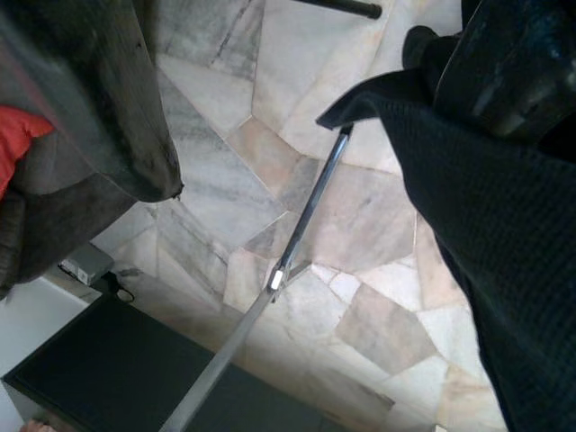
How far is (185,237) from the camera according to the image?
42.31 inches

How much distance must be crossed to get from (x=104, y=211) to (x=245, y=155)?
34.8 cm

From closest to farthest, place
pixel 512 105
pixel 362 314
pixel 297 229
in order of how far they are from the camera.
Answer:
pixel 512 105
pixel 297 229
pixel 362 314

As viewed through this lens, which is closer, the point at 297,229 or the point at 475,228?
the point at 475,228

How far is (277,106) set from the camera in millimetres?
775

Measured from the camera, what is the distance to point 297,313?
1.06 meters

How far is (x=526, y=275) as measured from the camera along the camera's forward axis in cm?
6.2

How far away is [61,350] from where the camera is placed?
0.87 metres

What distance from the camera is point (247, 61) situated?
2.459ft

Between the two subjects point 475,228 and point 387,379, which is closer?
point 475,228

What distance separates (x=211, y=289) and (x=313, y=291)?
353mm

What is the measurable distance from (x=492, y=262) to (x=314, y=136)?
0.73 metres

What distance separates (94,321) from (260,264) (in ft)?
1.53

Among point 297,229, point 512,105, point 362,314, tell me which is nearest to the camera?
point 512,105

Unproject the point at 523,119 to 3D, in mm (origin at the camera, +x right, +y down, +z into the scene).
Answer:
(43, -18, 65)

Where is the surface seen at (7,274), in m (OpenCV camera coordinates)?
(-0.505, 0.102, 0.636)

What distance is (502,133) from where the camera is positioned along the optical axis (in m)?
0.07

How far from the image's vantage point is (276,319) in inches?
43.68

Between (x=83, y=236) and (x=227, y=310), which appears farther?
(x=227, y=310)

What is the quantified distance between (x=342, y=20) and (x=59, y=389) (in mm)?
1004

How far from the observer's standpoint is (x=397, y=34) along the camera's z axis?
25.02 inches

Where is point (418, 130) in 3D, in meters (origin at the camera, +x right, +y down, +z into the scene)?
(0.030, -0.020, 0.081)

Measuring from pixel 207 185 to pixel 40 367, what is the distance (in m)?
0.59
